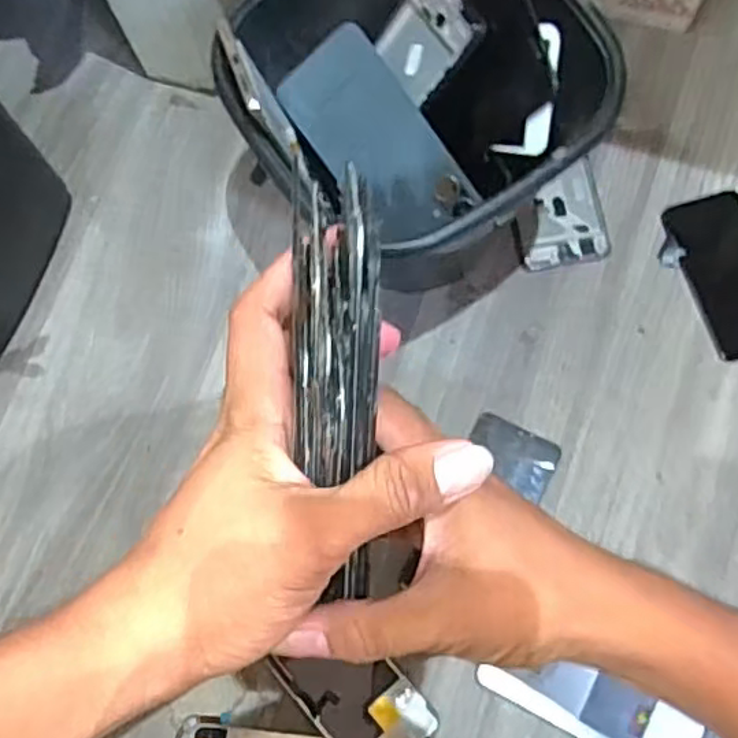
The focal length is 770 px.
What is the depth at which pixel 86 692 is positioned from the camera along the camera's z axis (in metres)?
0.23

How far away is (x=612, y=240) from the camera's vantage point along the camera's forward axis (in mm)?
657

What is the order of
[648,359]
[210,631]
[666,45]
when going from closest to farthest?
1. [210,631]
2. [648,359]
3. [666,45]

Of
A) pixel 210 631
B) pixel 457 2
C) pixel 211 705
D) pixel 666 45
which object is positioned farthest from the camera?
pixel 666 45

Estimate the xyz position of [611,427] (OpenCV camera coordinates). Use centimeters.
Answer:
(19.2, 4.7, 61.9)

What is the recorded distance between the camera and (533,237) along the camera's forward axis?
2.162 feet

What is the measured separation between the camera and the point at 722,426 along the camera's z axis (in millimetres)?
616

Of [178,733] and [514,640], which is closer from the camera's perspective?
[514,640]

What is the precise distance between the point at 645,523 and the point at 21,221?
55.0cm

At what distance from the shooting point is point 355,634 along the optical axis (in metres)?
0.28

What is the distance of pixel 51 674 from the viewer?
223mm

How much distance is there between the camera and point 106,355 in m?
0.64

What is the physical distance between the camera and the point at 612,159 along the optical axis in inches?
26.65

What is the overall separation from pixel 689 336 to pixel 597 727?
31.0 centimetres

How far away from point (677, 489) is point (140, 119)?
56.1cm

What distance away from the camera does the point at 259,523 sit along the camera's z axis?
0.23 meters

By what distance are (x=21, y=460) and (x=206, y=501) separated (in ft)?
1.47

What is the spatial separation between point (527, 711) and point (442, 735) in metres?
0.07

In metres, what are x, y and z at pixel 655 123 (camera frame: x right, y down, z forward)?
(0.248, -0.212, 0.680)

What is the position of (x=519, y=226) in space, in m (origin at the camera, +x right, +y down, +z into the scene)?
(0.128, -0.121, 0.661)

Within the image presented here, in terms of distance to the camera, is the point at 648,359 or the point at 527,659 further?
the point at 648,359

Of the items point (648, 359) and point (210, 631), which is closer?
point (210, 631)

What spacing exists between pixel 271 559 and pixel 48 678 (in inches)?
2.92
